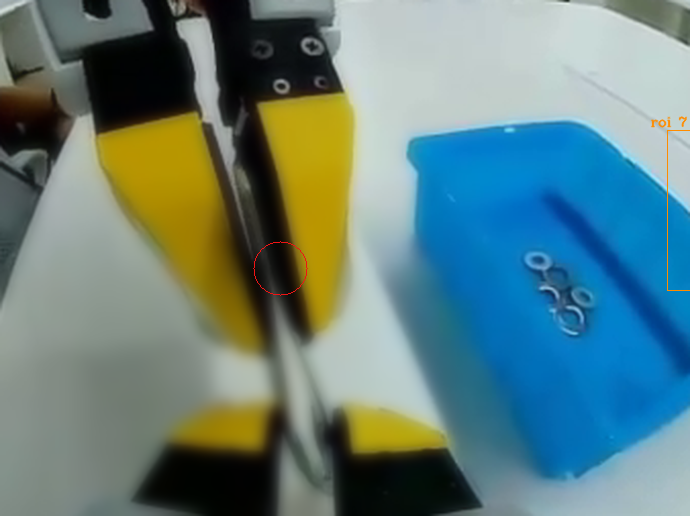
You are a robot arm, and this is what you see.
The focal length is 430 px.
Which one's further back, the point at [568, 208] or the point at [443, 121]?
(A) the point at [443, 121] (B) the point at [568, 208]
(A) the point at [443, 121]
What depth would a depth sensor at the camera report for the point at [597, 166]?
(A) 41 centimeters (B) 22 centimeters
(B) 22 centimeters
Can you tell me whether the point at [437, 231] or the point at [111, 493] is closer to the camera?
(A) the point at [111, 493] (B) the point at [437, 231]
(A) the point at [111, 493]
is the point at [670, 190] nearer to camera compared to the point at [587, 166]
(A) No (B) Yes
(A) No
